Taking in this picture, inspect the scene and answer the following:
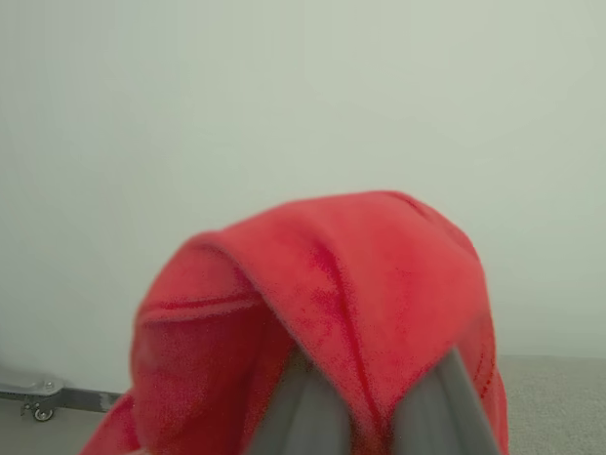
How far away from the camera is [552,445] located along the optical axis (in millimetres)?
383

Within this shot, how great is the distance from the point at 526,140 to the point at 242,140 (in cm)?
45.5

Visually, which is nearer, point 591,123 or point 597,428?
point 597,428

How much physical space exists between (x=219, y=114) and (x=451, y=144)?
383 millimetres

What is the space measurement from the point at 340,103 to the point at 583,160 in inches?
15.09

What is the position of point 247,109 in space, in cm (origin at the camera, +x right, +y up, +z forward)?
(-8.8, 19.3, 81.8)

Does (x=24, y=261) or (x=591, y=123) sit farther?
(x=24, y=261)

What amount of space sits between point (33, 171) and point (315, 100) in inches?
21.80

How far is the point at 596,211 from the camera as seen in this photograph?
2.335ft

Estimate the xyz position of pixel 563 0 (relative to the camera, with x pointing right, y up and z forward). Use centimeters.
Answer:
(36.2, 31.6, 65.0)

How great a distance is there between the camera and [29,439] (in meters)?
0.958

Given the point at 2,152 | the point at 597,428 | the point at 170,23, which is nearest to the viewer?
the point at 597,428

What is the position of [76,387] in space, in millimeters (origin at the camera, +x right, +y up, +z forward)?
(-477, -338, 1046)

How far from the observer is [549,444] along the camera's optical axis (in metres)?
0.386

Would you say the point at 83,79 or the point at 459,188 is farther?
the point at 83,79

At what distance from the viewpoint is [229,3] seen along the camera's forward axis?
0.779 metres

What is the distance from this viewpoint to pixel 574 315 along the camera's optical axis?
76.0 cm

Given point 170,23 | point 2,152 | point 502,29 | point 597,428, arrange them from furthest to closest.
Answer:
1. point 2,152
2. point 170,23
3. point 502,29
4. point 597,428

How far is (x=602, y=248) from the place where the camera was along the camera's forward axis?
2.370 ft

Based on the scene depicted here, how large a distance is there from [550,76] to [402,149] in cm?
23.8

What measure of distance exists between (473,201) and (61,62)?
73.7 cm

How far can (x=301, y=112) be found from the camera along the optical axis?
0.796m

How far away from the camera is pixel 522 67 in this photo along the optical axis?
689mm
